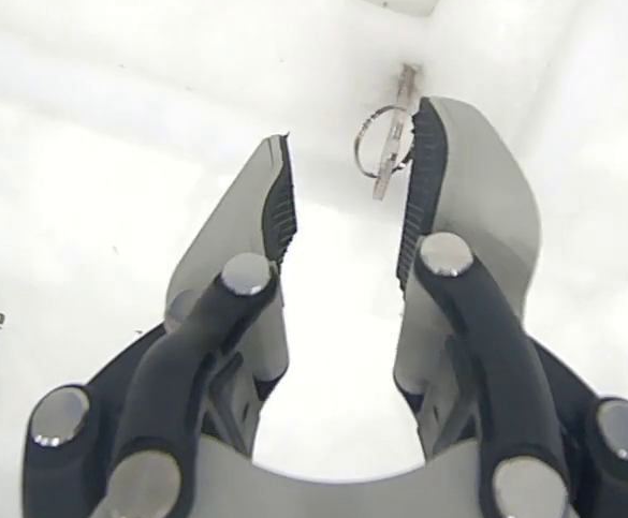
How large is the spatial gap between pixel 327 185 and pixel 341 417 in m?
0.131

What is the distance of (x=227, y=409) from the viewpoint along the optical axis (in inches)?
3.26

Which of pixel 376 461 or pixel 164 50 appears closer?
pixel 164 50

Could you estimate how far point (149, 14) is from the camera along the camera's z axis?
142 mm

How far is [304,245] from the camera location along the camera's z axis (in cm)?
21.7

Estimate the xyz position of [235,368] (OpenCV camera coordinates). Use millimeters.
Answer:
(-12, 16, 84)

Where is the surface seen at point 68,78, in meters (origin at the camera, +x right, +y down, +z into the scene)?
(-0.095, -0.068, 0.193)

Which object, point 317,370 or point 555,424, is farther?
point 317,370

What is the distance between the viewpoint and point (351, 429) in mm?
279

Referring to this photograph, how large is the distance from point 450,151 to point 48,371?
0.277m

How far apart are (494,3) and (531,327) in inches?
5.69

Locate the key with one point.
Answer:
(394, 119)

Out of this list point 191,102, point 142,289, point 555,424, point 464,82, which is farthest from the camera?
point 142,289

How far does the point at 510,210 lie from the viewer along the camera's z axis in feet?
0.304

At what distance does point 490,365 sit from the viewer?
0.242ft

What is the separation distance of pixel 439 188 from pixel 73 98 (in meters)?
0.164

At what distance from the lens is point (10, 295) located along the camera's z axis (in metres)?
0.273

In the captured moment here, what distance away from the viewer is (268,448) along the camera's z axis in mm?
303
